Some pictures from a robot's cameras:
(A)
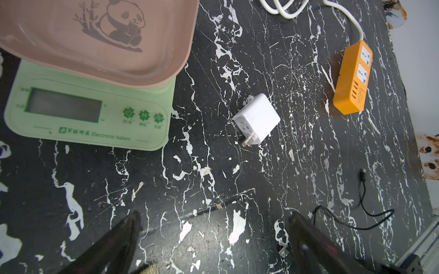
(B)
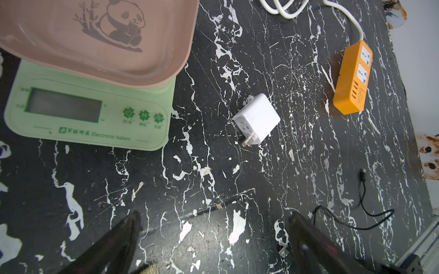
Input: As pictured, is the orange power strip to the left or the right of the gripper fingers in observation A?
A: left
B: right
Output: B
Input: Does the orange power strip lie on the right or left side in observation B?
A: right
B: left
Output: A
